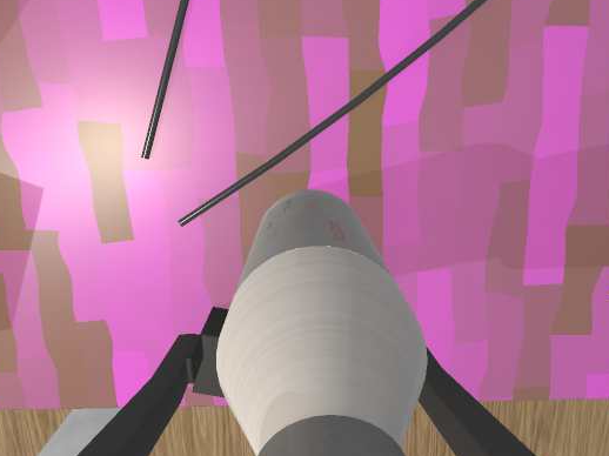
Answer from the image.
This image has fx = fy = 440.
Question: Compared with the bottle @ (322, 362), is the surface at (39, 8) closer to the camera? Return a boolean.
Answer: False

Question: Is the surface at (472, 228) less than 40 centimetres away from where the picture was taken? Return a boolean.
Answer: True

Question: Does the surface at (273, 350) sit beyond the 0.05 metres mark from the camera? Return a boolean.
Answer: True

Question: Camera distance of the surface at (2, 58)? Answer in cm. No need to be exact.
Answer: It's 22 centimetres away.

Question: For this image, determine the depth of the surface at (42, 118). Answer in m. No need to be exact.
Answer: 0.22 metres or so.

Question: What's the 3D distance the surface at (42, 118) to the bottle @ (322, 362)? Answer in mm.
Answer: Around 210 millimetres.

